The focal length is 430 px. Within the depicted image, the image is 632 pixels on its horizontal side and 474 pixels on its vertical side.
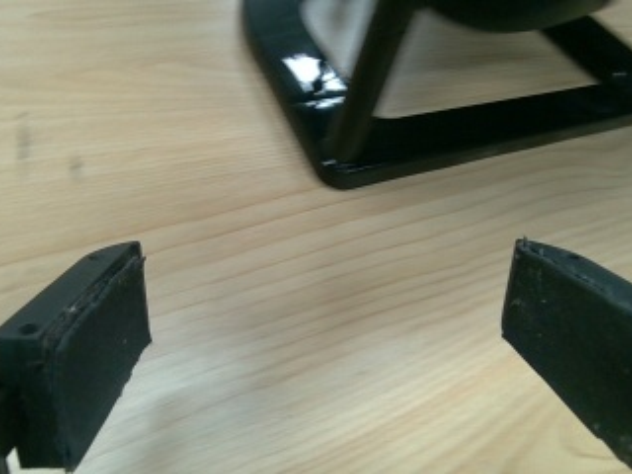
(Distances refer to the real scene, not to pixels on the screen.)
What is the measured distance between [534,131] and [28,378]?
0.849 feet

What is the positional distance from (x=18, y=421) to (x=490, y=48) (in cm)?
33.0

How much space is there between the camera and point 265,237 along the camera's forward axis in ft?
0.598

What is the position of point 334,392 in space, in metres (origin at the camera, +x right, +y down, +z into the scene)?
(0.006, 0.055, 0.154)

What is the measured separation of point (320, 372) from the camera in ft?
0.515

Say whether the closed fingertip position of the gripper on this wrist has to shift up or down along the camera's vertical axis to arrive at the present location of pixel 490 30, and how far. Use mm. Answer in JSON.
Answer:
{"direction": "up", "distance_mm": 75}

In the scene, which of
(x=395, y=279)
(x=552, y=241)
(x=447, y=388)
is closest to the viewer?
(x=447, y=388)

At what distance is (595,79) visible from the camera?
302 mm

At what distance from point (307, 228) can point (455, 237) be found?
0.070 metres

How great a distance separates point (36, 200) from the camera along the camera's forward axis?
16.7cm

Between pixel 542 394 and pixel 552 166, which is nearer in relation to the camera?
pixel 542 394

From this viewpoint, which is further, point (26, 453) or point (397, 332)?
point (397, 332)

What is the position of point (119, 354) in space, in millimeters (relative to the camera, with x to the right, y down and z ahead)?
(-37, 22, 77)

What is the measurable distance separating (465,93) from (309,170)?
0.123 meters

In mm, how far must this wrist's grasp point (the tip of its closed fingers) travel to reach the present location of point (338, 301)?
63

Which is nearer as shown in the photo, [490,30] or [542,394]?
[490,30]

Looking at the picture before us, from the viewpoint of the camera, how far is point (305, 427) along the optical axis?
0.477ft

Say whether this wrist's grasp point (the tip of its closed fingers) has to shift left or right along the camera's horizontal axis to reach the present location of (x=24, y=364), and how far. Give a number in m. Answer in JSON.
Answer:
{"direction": "left", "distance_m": 0.040}

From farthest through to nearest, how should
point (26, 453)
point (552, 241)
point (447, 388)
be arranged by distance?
point (552, 241), point (447, 388), point (26, 453)

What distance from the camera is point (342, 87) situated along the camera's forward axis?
0.225 meters

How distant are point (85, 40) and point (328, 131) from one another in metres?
0.145

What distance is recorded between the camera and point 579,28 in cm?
32.1

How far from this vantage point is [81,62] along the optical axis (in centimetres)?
21.5

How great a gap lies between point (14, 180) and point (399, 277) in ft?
0.552

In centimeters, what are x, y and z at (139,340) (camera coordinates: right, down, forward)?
(-3.6, 2.1, 8.5)

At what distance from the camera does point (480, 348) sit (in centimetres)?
17.7

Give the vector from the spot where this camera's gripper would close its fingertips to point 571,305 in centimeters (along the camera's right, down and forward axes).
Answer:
(4.5, 0.4, -3.5)
